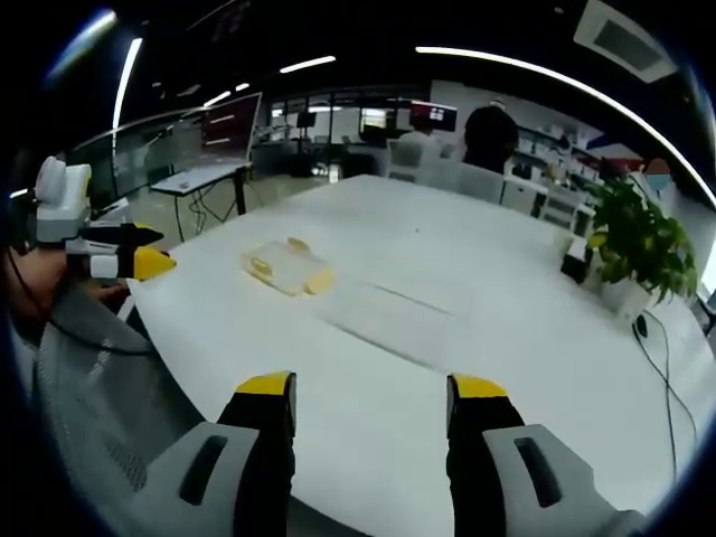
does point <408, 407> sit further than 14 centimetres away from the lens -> Yep
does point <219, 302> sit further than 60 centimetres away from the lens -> Nope
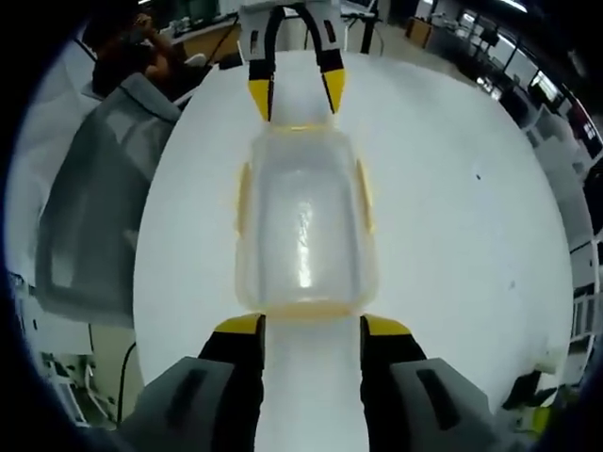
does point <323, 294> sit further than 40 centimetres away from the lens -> Nope
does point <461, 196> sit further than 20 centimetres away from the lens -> Yep
